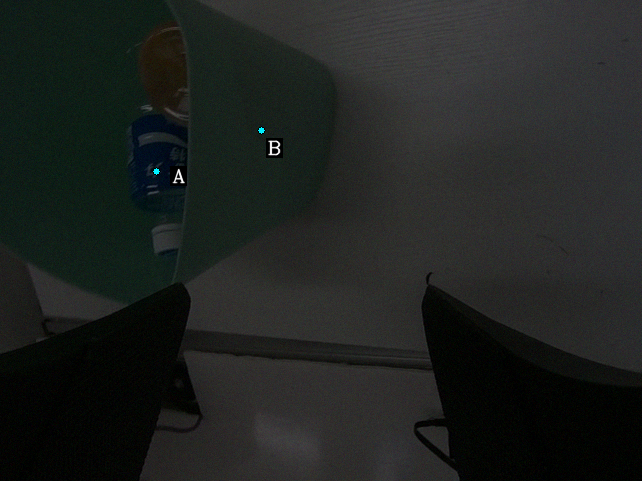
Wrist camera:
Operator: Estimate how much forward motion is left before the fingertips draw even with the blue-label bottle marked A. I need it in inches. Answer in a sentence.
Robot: The along-axis distance from the fingertips to the blue-label bottle marked A works out to 5.8 in.
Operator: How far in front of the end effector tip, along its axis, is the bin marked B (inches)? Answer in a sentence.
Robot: The remaining forward travel before the fingers are even with the bin marked B is 6.5 in.
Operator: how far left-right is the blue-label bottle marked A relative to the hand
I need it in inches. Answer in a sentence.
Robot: Compared with the fingertips, the blue-label bottle marked A sits off to the side by 4.7 in to the left.
